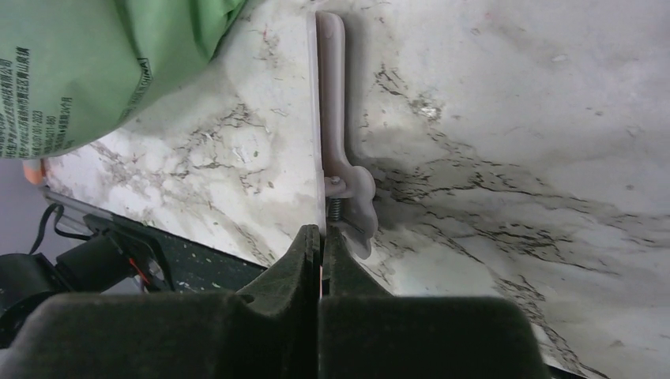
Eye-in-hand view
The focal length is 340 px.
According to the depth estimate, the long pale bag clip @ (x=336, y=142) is 14 cm from the camera.
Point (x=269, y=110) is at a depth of 17 cm.
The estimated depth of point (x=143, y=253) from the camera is 39 cm.
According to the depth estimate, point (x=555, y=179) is 11 cm from the camera.
